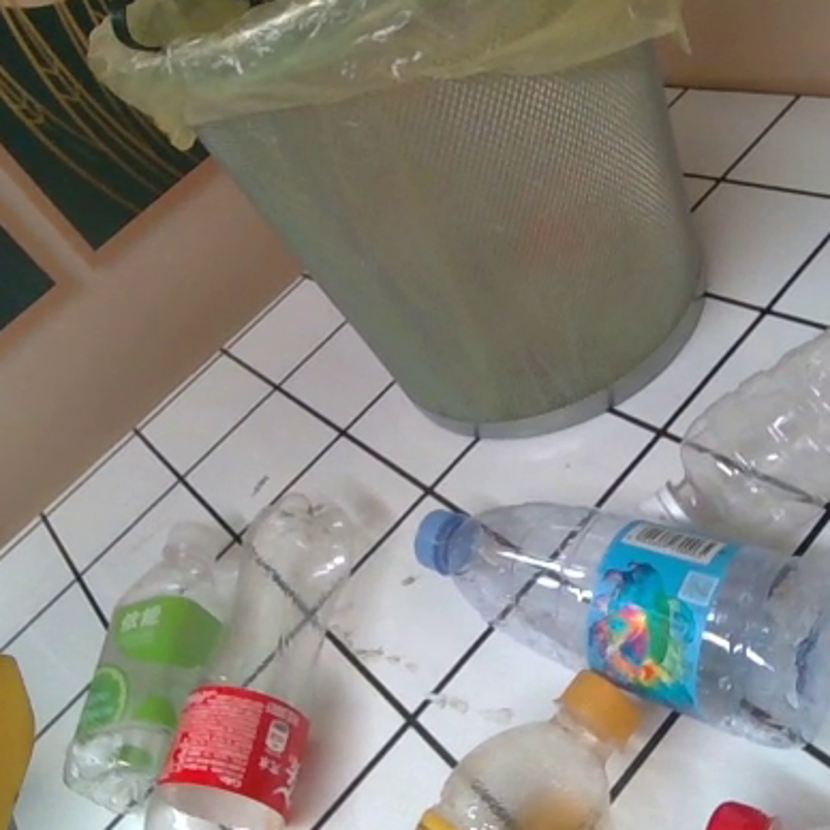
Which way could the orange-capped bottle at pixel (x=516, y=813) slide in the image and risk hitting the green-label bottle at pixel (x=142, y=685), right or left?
left

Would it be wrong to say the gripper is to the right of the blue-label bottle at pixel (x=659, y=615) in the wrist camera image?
yes

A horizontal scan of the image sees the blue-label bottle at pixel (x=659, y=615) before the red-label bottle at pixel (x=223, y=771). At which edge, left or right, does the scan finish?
left

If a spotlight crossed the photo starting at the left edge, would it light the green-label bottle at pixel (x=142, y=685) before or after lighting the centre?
before

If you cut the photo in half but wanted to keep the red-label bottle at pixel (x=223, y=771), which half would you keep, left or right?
left

